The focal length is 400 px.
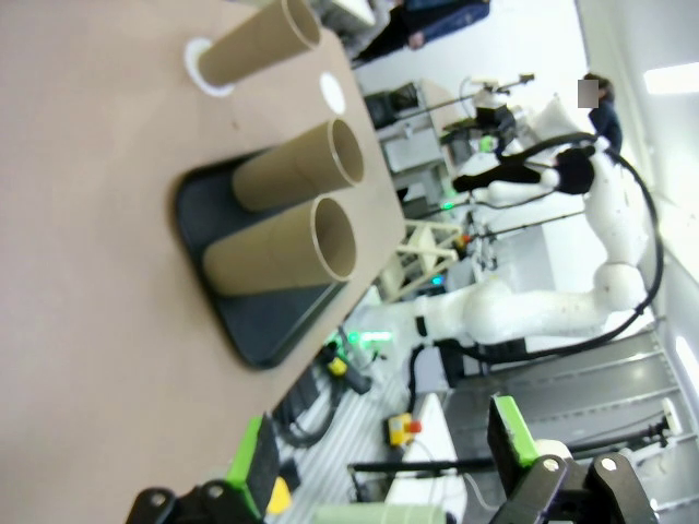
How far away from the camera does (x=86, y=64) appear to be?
311 mm

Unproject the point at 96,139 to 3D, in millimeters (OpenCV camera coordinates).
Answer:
(-251, -128, 324)

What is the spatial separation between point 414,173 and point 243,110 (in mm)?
1912

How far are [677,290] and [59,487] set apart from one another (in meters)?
4.61

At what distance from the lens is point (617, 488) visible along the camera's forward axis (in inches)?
2.76

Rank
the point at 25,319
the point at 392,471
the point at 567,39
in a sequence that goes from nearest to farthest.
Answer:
the point at 25,319, the point at 392,471, the point at 567,39

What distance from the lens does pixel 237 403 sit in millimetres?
435

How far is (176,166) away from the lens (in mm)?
417

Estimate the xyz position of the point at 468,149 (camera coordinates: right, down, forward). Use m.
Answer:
(0.679, -0.695, 2.173)

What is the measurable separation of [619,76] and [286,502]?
395.6cm

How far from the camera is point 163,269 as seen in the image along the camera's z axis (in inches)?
15.04

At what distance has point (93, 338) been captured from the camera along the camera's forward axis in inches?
11.64

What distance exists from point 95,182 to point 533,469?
0.40m

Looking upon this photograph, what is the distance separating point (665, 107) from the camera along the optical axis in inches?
97.07

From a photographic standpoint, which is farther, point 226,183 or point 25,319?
point 226,183

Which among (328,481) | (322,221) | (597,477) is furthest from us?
(328,481)

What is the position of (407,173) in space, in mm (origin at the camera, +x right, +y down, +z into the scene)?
(357, -598, 2420)

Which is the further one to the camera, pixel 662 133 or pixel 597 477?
pixel 662 133

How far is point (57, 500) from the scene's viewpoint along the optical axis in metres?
0.22

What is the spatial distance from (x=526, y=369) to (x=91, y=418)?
4.27 meters

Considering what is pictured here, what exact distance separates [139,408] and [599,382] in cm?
416.3

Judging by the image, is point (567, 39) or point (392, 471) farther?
point (567, 39)

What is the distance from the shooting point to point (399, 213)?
1062 millimetres
